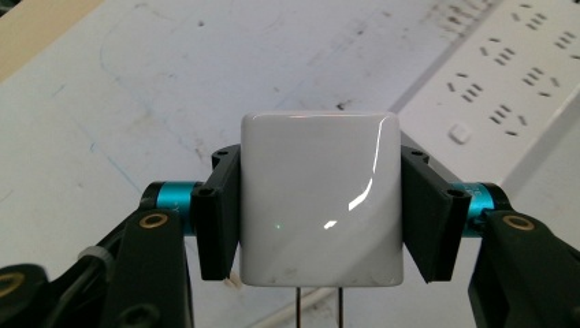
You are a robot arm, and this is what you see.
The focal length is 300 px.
camera-to-white charger block at pixel [319, 198] distance: 4 inches
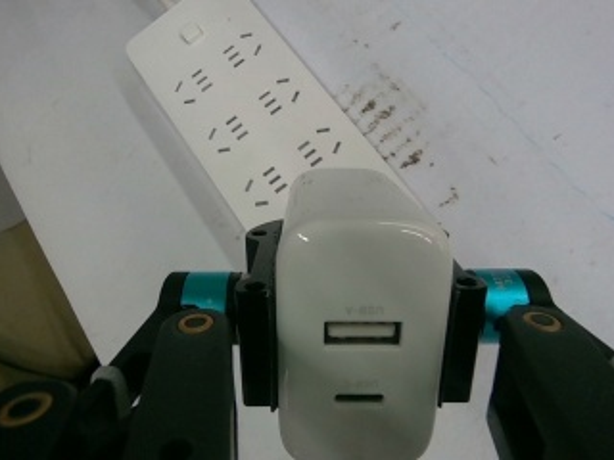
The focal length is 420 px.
camera-to-spot at [236, 117] distance: 10 inches
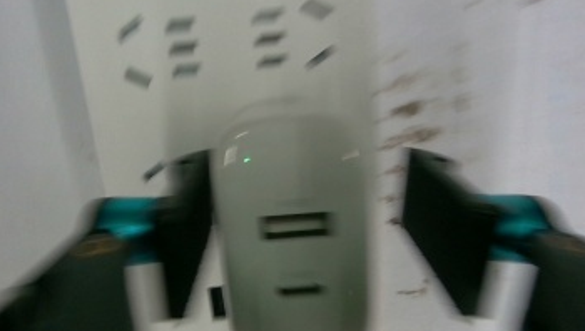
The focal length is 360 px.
camera-to-spot at [396, 278] distance: 6 inches
